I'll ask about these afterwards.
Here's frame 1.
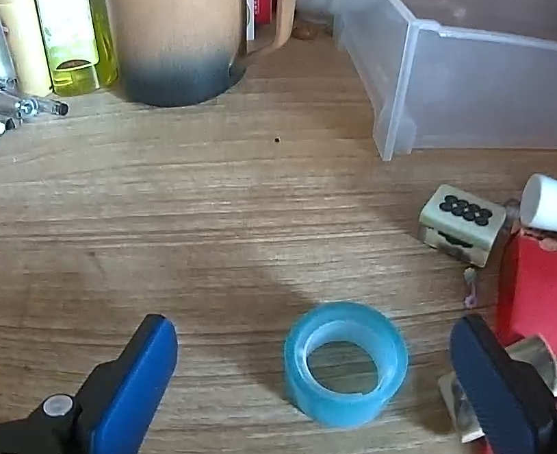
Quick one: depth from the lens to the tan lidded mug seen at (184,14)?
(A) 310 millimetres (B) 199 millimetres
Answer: B
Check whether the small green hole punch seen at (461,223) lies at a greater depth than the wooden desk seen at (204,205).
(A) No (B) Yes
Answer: A
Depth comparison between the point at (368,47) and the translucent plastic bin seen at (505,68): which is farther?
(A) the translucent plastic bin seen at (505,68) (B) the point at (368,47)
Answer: B
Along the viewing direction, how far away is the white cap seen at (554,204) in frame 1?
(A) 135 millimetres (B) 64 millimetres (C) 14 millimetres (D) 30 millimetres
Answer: A
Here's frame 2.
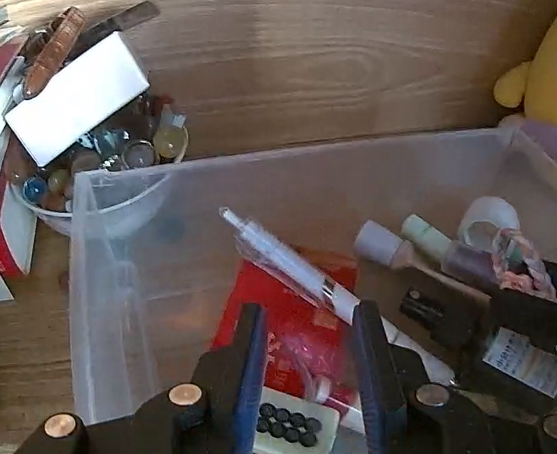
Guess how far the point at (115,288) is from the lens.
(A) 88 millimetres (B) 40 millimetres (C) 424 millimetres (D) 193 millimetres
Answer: D
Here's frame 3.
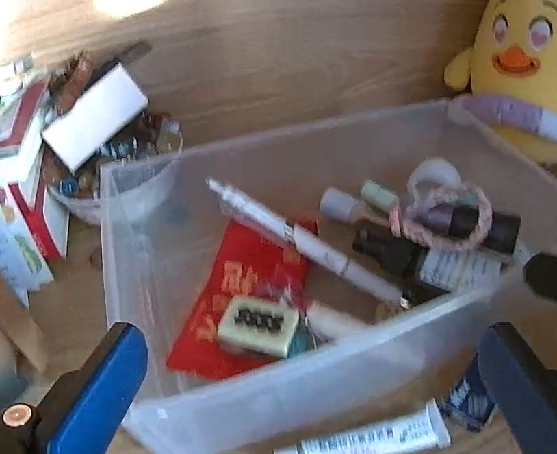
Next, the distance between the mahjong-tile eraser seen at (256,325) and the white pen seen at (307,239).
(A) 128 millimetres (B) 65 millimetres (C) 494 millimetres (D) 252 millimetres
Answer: B
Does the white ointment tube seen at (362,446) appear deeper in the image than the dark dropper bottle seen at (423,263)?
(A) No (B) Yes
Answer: A
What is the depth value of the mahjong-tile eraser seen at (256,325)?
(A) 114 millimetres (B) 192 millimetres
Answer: B
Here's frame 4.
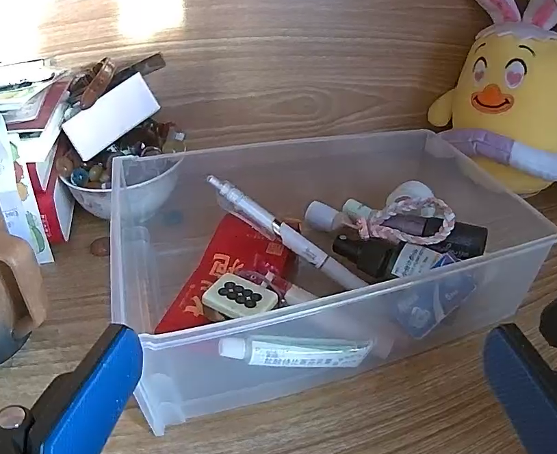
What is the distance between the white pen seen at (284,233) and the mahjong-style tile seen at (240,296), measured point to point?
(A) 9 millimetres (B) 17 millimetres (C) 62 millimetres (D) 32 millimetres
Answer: C
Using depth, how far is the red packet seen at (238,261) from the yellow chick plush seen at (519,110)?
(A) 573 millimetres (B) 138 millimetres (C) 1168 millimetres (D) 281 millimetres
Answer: D
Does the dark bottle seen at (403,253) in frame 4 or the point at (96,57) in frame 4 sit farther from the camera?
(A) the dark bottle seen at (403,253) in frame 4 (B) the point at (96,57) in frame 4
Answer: B
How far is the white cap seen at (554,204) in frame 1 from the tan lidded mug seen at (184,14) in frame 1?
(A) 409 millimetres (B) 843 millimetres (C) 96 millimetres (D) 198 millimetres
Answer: D
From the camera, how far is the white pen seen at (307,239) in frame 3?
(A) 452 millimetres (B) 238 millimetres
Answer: B
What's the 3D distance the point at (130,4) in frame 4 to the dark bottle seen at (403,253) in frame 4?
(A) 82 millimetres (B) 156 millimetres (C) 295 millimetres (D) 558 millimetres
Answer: C
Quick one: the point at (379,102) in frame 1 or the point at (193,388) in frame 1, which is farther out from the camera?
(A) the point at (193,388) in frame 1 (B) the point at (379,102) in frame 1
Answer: B
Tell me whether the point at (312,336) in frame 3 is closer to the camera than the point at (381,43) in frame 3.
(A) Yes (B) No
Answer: A
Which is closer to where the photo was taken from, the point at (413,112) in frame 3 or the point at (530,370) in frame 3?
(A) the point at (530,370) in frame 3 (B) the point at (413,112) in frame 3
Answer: A
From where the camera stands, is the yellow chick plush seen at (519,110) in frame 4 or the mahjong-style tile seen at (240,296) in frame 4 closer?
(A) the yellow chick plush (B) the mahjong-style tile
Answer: B
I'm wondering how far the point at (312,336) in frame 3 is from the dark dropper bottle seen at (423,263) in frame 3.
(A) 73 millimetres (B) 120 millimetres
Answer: A
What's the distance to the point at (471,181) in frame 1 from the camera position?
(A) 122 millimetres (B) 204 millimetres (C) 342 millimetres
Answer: B
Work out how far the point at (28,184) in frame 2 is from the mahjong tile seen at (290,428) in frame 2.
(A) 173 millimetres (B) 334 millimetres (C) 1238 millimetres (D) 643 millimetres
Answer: A
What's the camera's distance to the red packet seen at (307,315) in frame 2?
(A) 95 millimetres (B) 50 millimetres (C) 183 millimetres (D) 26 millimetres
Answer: C
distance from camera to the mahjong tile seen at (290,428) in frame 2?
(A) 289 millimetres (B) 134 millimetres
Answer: B
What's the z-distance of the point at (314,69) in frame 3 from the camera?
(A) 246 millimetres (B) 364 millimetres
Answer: B
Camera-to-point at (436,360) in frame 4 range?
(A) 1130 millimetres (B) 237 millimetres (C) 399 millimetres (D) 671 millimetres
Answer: B
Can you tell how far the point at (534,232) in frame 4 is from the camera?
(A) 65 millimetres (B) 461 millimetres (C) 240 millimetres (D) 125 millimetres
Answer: C
